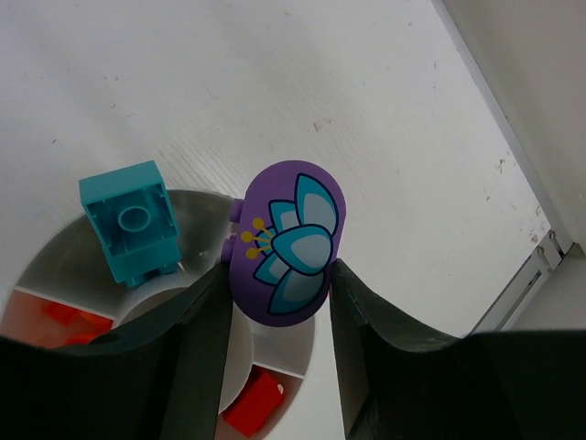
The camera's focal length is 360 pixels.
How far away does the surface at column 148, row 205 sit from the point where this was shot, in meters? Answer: About 0.153 meters.
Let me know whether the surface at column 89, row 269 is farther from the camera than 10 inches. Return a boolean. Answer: False
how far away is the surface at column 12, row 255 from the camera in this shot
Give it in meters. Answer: About 0.226 meters.
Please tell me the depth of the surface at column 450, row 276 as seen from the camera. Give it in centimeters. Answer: About 36.5 centimeters.
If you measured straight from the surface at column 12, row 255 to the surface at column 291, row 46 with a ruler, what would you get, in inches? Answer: About 9.9 inches.
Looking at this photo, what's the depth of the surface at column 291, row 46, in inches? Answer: About 11.6 inches.
